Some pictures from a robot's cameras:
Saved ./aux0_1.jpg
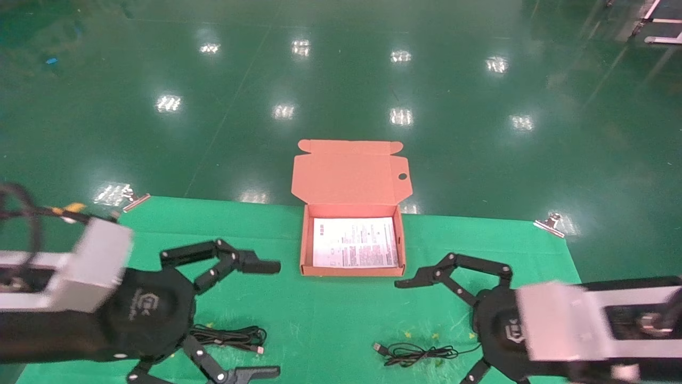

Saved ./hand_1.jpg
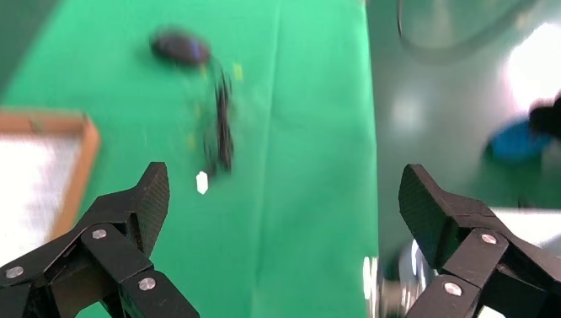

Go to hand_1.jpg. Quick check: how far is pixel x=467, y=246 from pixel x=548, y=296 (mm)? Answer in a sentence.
As the crow flies, pixel x=467, y=246 to pixel x=548, y=296 is 21 mm.
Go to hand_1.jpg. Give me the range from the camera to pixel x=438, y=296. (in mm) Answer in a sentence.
The estimated depth of pixel x=438, y=296 from the camera is 84 mm.
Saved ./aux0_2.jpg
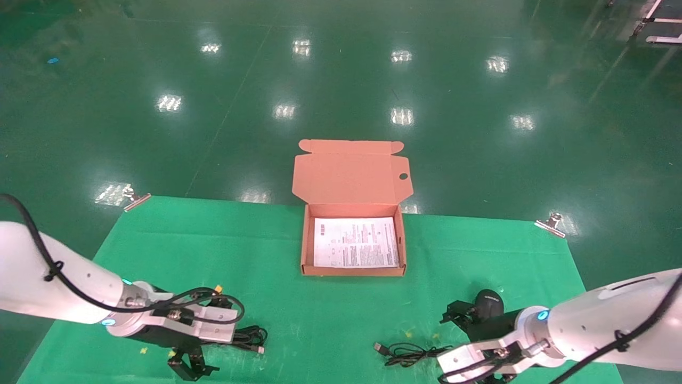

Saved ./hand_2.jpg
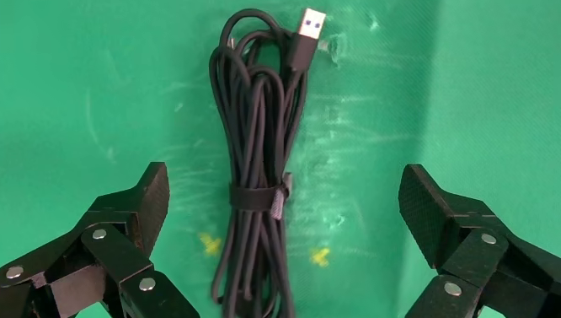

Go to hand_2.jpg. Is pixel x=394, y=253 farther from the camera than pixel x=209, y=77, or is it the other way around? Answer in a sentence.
Measured from the camera, the farther of pixel x=394, y=253 and pixel x=209, y=77 is pixel x=394, y=253.
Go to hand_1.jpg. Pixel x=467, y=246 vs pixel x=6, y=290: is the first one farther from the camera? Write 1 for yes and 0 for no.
1
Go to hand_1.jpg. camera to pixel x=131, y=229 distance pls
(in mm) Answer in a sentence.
The estimated depth of pixel x=131, y=229 from the camera is 118 mm.
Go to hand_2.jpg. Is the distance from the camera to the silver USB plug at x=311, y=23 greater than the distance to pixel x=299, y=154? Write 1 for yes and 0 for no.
0
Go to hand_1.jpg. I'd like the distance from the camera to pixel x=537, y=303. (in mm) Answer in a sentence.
The image puts pixel x=537, y=303 at a depth of 99 mm.
